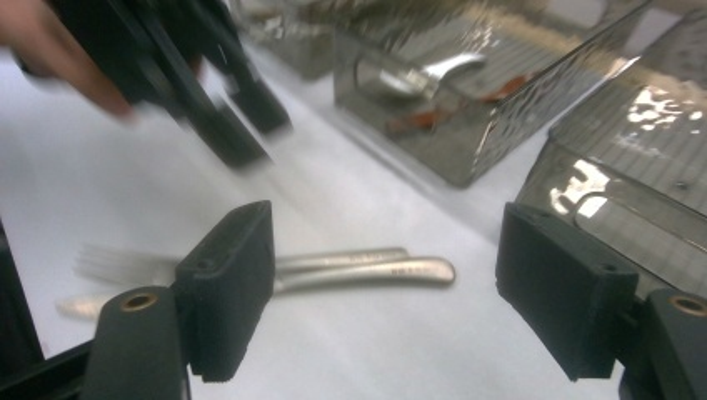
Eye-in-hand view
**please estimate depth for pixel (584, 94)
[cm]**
34.5 cm from the camera.

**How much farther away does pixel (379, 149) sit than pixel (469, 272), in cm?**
Estimated 7.2 cm.

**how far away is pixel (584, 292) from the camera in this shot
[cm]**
It's 7.0 cm away.

